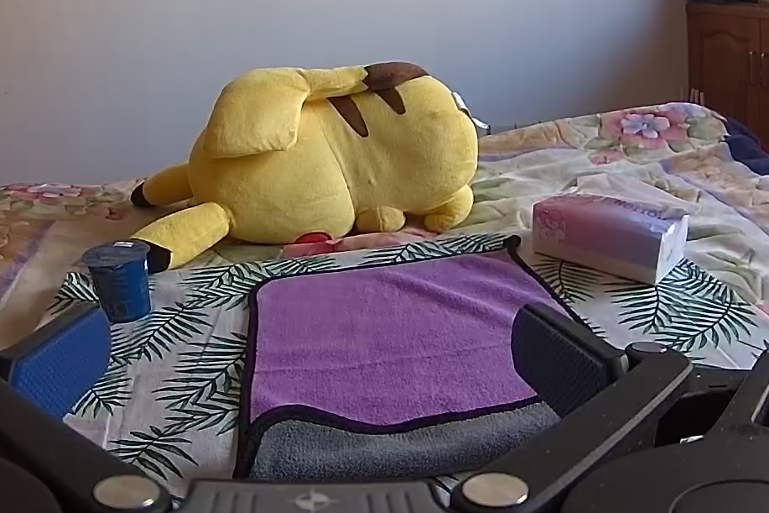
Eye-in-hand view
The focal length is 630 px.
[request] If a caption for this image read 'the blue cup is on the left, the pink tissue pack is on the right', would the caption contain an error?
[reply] No.
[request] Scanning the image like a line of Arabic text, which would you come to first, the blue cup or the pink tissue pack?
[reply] The pink tissue pack.
